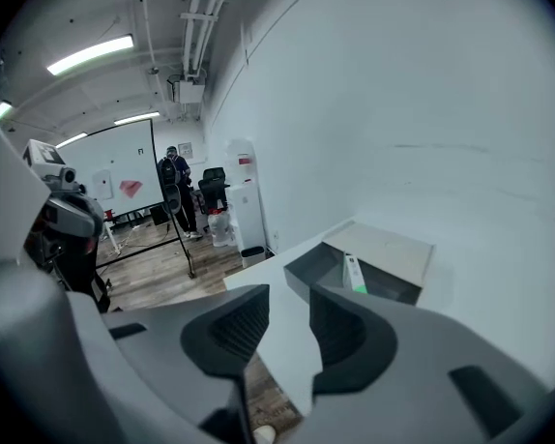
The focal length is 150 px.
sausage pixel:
No sausage in this image
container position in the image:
(367, 276)
